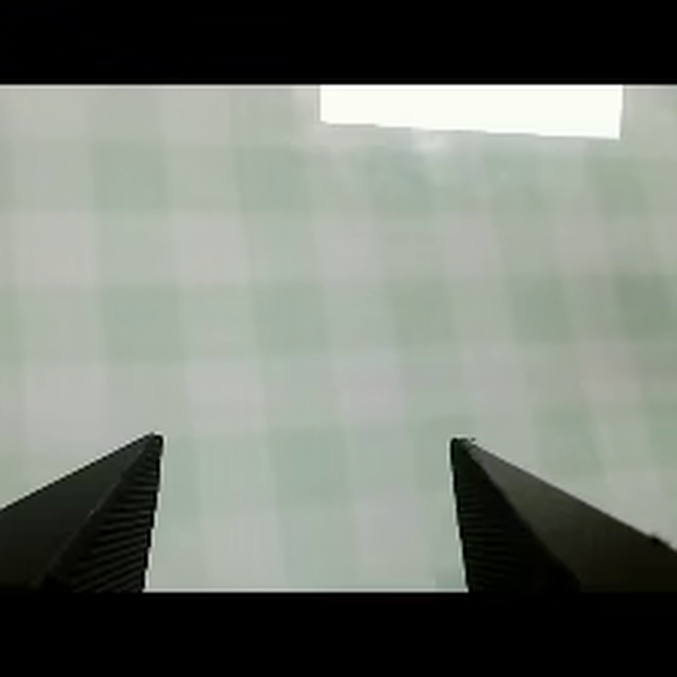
Relative to the camera, the surface at (466,191) sits at a depth of 429 mm.
The estimated depth of the surface at (482,346) from the camera is 409 mm.
The camera is separated from the surface at (182,506) by 347 mm.
The depth at the surface at (270,343) is 375 mm.
The depth at the surface at (89,361) is 348 mm.
The range from the camera to the surface at (388,527) is 371 mm.
The image puts the surface at (630,207) at a depth of 460 mm.
